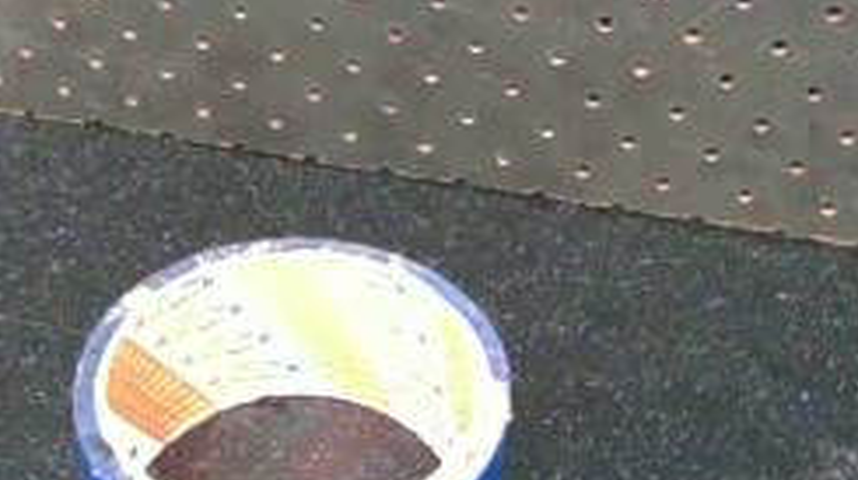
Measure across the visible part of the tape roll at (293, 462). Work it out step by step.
Real span ≈ 8.4 cm
Edge pixels: (82, 462), (502, 462)
Span in pixels = 502 - 82 = 420 px
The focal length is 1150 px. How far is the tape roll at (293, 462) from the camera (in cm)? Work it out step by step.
Distance = focal length · real span / span in pixels = 1150 · 8.4 / 420 = 23.0 cm
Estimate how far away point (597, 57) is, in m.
0.353
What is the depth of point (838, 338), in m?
0.328
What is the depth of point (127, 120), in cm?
40.2
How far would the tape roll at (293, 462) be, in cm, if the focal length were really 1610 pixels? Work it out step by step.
Distance = focal length · real span / span in pixels = 1610 · 8.4 / 420 = 32.2 cm
